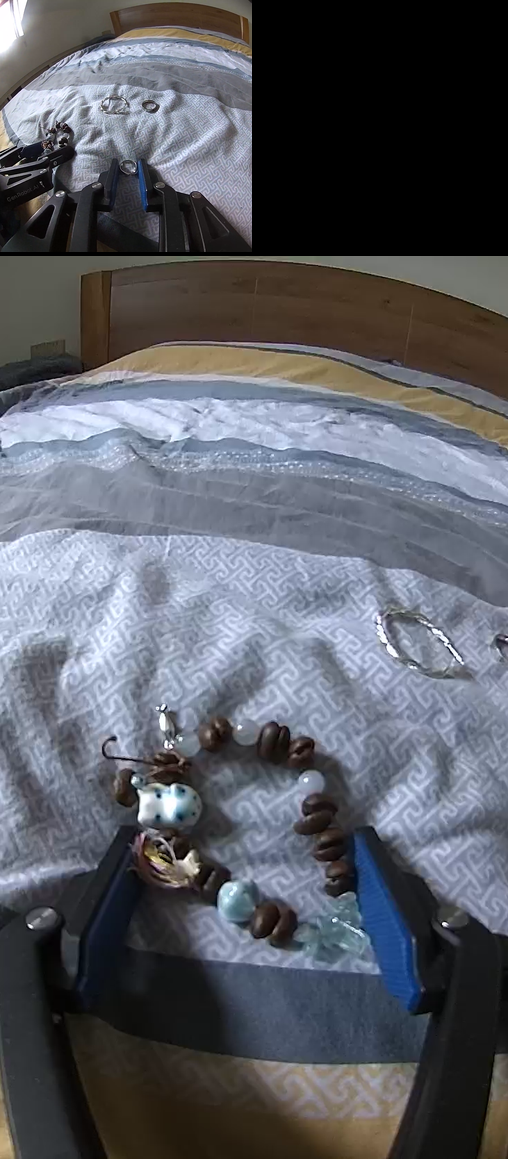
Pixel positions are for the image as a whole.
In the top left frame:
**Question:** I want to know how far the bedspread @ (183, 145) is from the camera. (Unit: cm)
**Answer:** 11 centimeters

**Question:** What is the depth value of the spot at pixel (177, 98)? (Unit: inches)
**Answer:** 6 inches

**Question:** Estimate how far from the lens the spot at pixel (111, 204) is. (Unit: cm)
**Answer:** 6 centimeters

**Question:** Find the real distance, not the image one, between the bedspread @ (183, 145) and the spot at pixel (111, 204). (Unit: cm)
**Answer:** 8 centimeters

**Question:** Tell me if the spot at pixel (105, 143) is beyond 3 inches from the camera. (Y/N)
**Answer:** Y

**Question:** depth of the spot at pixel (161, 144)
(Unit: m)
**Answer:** 0.11 meters

